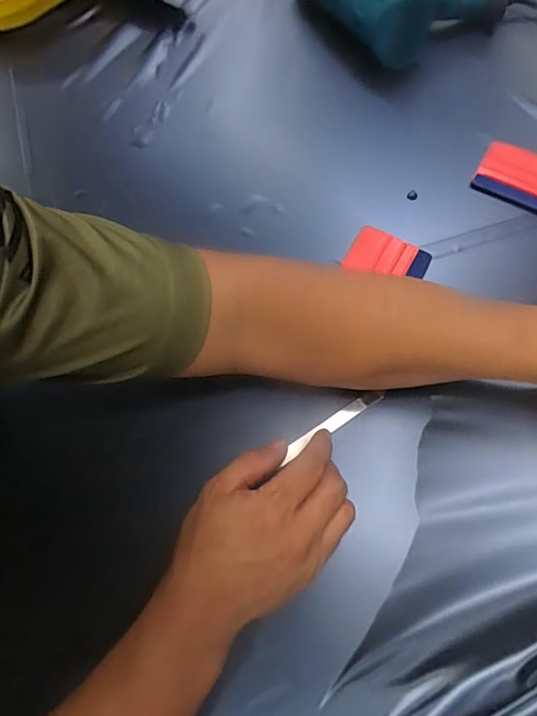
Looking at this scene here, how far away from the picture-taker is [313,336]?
0.302 m

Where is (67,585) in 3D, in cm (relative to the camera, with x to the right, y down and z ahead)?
(-15.9, 18.1, 38.4)

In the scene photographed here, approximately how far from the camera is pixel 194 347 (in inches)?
11.34

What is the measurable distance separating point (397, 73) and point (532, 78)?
16.3 centimetres

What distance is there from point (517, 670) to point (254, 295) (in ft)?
0.942

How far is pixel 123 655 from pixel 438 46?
2.221ft

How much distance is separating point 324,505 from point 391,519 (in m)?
0.075

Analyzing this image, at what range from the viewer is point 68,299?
0.831 feet

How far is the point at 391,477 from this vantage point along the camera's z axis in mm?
338

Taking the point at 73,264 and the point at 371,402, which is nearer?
the point at 73,264

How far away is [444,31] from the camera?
55.6 centimetres

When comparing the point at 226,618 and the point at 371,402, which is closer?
the point at 226,618

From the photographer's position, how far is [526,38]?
1.849 ft

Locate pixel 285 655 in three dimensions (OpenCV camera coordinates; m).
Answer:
(0.012, 0.193, 0.301)

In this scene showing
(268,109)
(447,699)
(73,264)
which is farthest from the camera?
(268,109)

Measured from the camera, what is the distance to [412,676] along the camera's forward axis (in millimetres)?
288

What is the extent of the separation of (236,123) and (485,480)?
51.7cm

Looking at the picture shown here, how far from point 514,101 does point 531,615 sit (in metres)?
0.513

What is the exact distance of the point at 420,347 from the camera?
0.293 meters

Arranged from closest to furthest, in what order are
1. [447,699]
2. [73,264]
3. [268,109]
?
[73,264], [447,699], [268,109]

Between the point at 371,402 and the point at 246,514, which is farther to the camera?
the point at 371,402

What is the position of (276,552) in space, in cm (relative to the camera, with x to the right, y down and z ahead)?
(0.5, 11.2, 26.5)

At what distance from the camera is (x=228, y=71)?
1.848 feet
